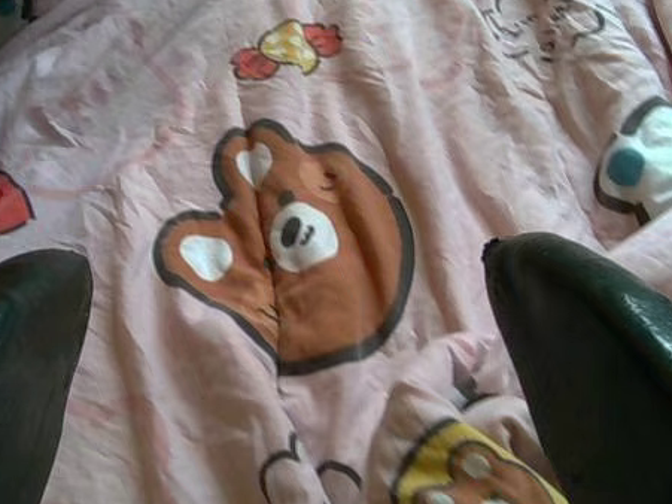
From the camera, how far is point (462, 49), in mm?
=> 535 millimetres from the camera.
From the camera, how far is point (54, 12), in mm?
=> 610 millimetres from the camera.
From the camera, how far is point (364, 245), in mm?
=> 420 millimetres from the camera.
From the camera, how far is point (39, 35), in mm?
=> 583 millimetres from the camera.
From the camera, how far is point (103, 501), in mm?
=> 326 millimetres from the camera.
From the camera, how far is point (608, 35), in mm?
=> 495 millimetres from the camera.
